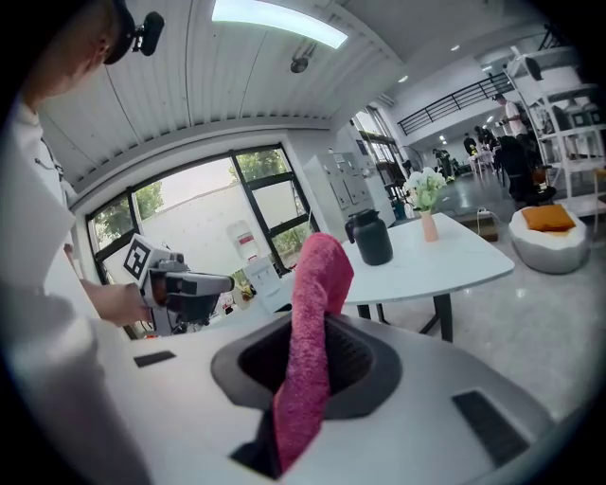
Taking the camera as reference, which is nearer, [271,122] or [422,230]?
[422,230]

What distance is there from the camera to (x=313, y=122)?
243.8 cm

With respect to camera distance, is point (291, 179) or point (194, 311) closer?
point (194, 311)

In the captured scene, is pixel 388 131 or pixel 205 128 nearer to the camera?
pixel 205 128

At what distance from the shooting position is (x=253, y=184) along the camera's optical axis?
2.13 metres

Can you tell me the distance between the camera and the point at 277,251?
7.476ft

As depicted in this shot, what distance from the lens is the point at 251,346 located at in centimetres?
6.3

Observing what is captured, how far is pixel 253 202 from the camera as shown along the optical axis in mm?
2092

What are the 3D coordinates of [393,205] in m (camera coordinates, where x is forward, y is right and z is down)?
(2.982, 1.963, -0.815)

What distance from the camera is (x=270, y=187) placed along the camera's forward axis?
2323mm

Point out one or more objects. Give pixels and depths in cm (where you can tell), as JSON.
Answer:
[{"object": "pink cloth", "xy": [322, 276], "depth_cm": 10.0}, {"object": "water dispenser", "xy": [247, 255]}, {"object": "large windows", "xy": [219, 213]}]

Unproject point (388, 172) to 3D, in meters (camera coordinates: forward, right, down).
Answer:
(3.326, 2.139, -1.803)

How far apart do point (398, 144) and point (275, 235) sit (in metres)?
6.82

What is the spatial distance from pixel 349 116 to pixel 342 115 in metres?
0.18

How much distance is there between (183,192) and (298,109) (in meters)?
2.40

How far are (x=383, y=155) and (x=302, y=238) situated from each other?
14.360 feet

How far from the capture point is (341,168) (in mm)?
2123

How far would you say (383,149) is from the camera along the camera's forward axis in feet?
14.53
